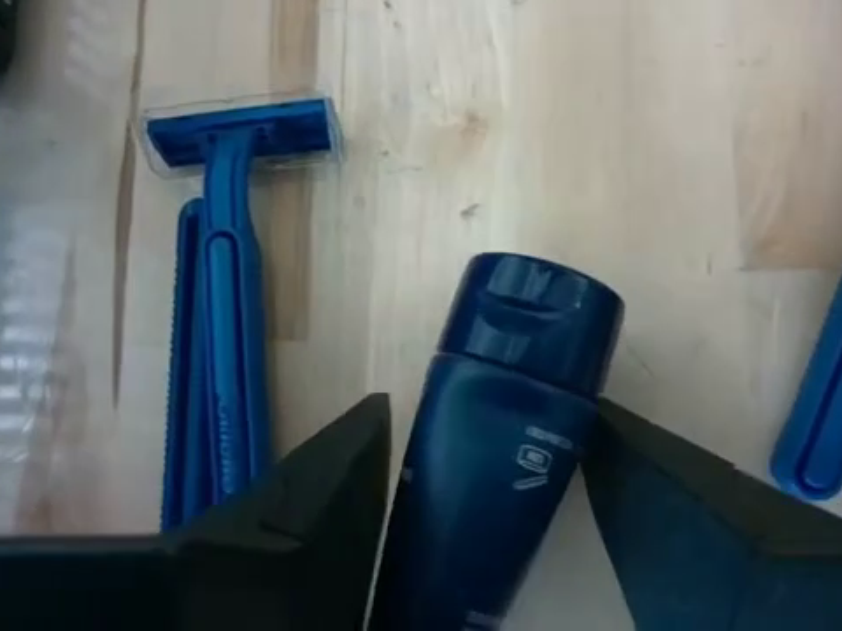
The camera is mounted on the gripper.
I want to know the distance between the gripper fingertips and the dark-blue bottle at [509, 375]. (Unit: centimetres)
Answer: The Euclidean distance from the gripper fingertips to the dark-blue bottle at [509, 375] is 3.0 centimetres.
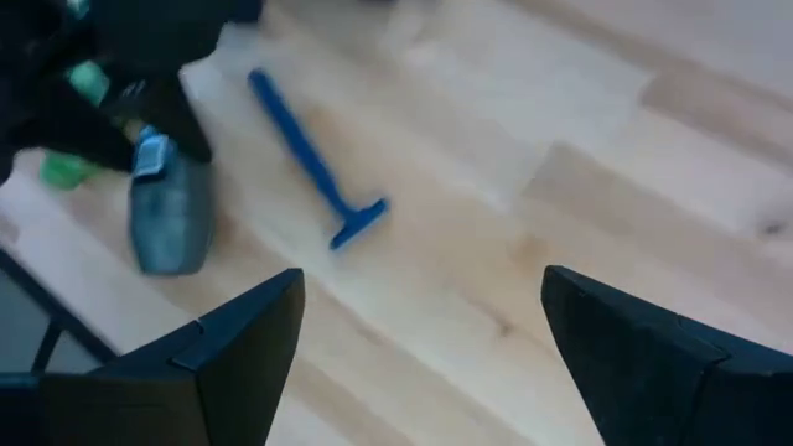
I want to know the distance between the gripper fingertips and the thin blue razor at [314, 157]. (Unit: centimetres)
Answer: The Euclidean distance from the gripper fingertips to the thin blue razor at [314, 157] is 13.5 centimetres.
